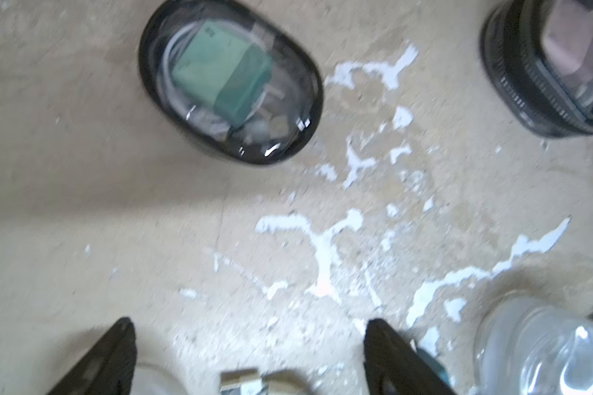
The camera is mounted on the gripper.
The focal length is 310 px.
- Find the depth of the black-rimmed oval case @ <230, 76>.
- 16.9 cm.
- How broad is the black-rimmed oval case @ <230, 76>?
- 10.2 cm.
